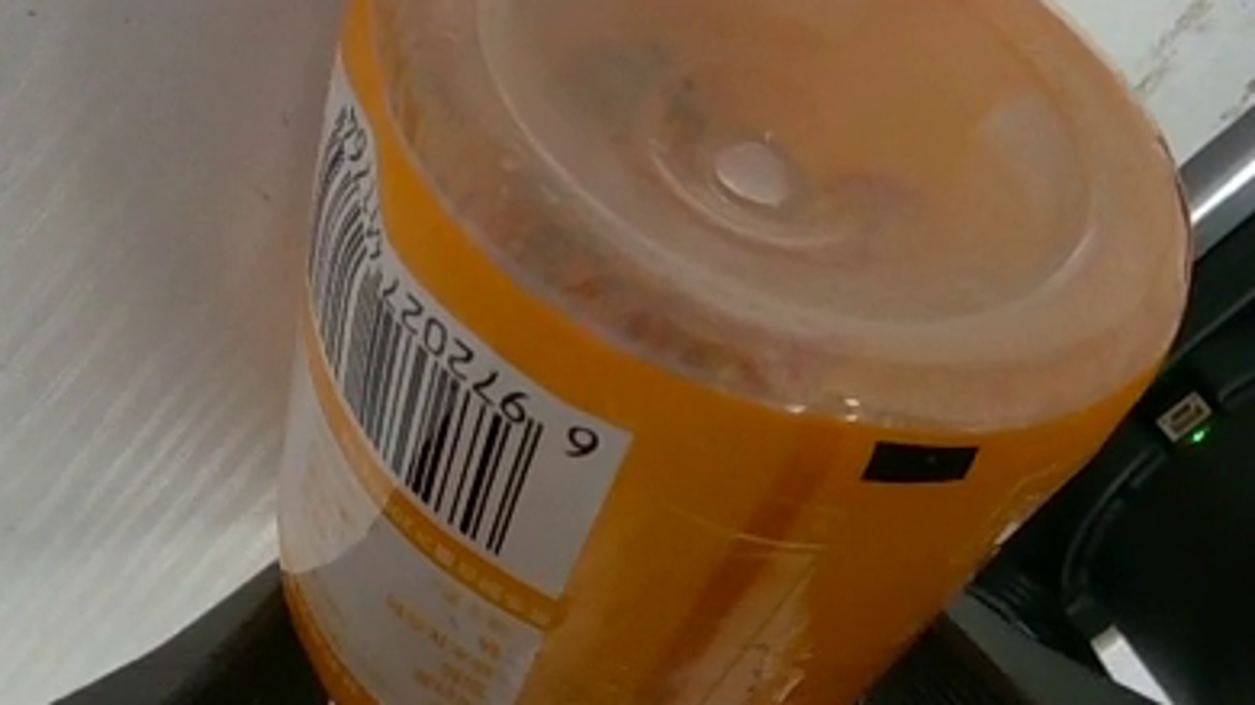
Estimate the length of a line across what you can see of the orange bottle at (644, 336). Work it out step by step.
Physical span ≈ 6.0 cm
Edges: (343, 45), (931, 612)
Span in the image = √((931 − 343)² + (612 − 45)²) = 817 px
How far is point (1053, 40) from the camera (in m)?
0.10
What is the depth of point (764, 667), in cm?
9.7
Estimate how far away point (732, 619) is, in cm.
8.9
